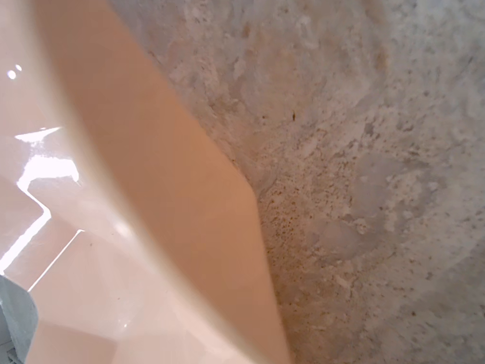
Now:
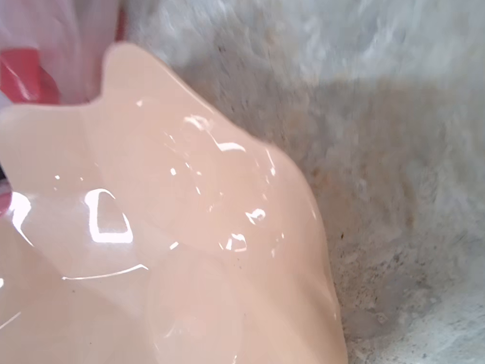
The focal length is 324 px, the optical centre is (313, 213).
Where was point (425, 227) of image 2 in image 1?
[405, 63]
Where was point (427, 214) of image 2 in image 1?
[405, 38]
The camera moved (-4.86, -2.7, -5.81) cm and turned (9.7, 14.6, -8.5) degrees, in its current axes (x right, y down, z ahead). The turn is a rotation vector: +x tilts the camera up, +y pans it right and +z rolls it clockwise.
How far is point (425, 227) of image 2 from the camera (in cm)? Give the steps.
In image 1: (405, 63)
Lens distortion: small, but non-square pixels can throw off triangulation
Estimated depth: about 15.7 cm
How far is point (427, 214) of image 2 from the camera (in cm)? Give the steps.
In image 1: (405, 38)
Lens distortion: small, but non-square pixels can throw off triangulation
Estimated depth: about 15.7 cm
